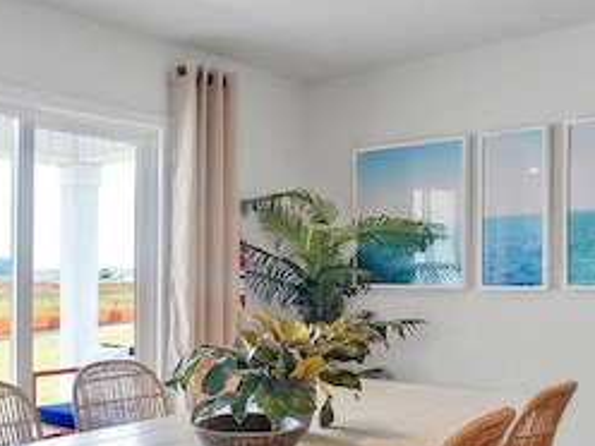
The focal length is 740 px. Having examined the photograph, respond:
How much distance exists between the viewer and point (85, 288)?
3532 millimetres

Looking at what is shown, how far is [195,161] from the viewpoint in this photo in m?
3.81

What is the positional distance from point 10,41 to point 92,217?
2.88 feet

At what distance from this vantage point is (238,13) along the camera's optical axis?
3.50m

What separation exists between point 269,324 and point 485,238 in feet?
7.16

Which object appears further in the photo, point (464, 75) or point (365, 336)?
point (464, 75)

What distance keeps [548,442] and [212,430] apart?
40.5 inches

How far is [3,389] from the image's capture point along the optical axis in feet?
7.30

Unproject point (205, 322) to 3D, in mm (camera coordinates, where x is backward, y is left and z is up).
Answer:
(-3815, 484, -524)

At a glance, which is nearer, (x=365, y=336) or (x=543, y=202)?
(x=365, y=336)

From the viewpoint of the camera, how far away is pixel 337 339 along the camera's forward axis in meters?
2.07

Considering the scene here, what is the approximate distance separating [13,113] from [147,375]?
1.33 m

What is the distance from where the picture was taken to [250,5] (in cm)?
341

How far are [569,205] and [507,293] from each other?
53 cm

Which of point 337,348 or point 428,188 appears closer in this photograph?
point 337,348

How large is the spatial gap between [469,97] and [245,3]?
1345 millimetres

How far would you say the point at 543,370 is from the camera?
12.1 ft

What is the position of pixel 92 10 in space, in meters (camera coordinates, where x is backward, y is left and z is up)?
(-3.42, 0.93, 0.94)

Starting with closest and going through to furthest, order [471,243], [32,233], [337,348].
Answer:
[337,348] < [32,233] < [471,243]

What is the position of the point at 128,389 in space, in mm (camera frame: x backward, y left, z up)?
(-2646, 619, -611)

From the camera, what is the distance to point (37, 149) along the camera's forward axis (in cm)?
335

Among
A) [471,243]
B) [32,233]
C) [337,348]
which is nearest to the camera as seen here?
[337,348]

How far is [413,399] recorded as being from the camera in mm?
2765
